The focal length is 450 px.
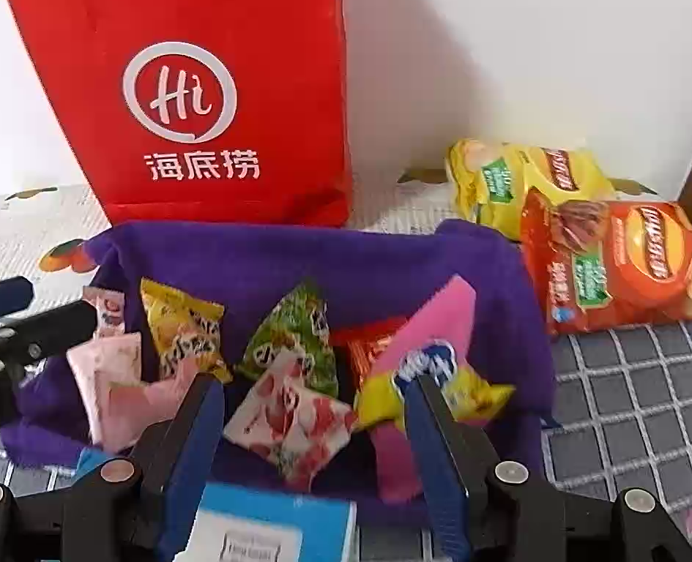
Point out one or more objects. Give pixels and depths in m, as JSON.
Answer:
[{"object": "purple fabric bin", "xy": [379, 249], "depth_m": 0.352}, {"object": "red paper bag", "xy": [218, 66], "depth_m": 0.262}]

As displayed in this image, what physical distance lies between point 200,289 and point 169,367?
100 mm

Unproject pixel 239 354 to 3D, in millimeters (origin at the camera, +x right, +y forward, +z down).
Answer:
(-76, 318, 54)

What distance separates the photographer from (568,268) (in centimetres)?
31.1

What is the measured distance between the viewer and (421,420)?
105mm

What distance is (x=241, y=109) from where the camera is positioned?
0.290 metres

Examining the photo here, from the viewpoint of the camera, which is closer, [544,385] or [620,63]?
[544,385]

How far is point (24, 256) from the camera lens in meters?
0.396

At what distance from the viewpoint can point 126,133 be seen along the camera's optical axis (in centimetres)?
30.4

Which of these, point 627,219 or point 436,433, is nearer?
point 436,433

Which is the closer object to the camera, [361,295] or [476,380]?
[476,380]

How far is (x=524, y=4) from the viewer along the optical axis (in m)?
0.337

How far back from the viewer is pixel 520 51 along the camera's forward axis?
1.229ft

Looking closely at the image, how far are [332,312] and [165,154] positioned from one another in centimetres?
18.0

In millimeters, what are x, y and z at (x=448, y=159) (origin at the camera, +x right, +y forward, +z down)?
(102, 427, -119)

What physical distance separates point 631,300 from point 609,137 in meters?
0.240

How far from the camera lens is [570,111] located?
0.421 m

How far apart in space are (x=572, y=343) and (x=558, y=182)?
149 mm
